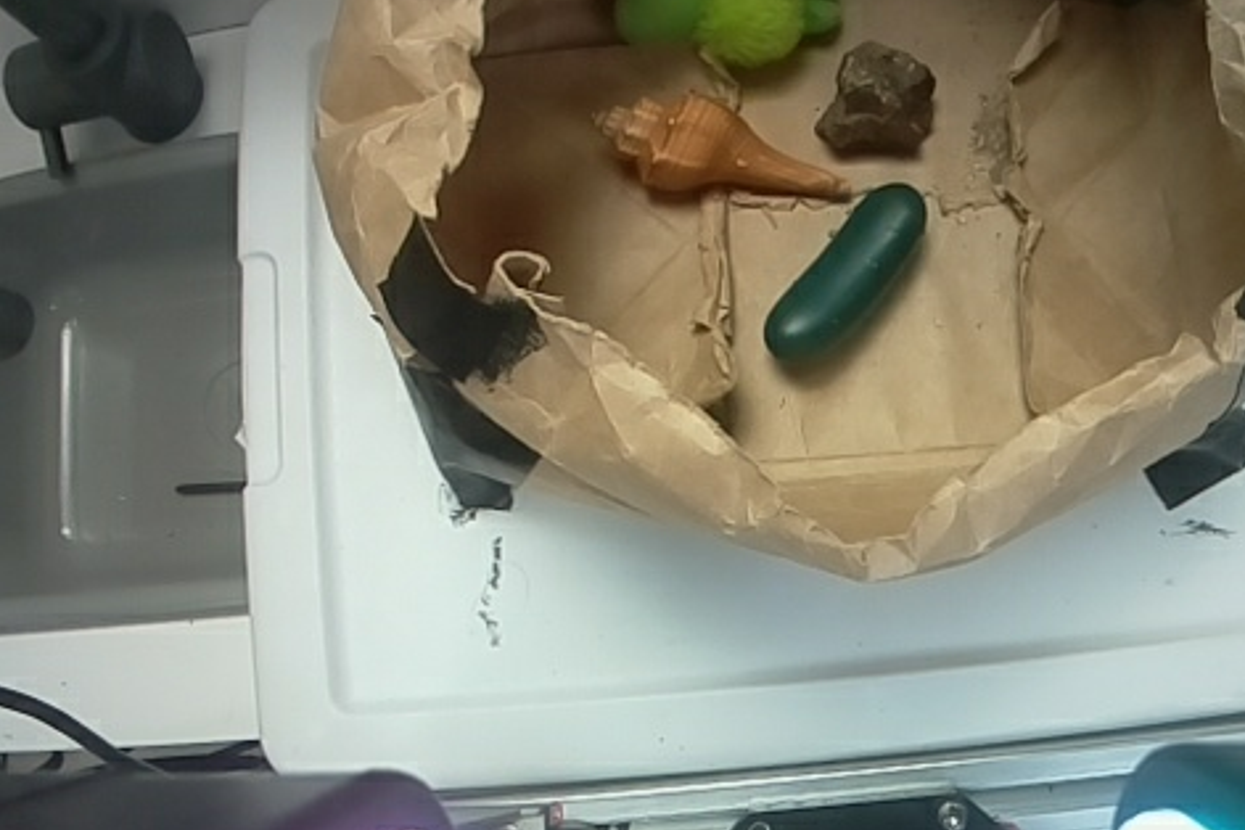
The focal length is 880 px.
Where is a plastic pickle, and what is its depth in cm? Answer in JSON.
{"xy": [844, 273], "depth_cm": 27.9}
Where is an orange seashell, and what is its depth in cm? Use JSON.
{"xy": [707, 144], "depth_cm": 27.9}
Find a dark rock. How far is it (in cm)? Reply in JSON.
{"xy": [873, 99], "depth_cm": 27.8}
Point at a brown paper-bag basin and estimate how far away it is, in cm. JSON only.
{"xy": [405, 88], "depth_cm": 19.5}
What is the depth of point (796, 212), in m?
0.301
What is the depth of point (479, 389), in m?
0.182
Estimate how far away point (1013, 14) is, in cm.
30.1
